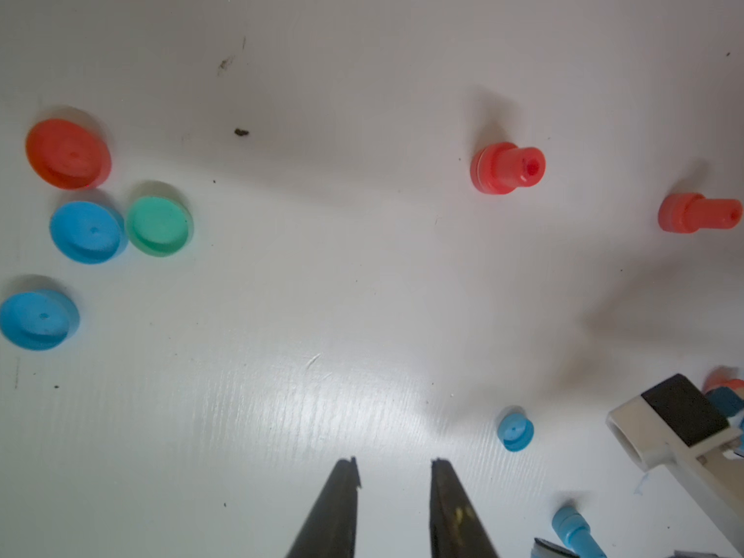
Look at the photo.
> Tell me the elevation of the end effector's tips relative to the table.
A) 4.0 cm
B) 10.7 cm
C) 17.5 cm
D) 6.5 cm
B) 10.7 cm
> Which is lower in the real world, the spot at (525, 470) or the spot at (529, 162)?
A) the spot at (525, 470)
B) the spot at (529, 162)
A) the spot at (525, 470)
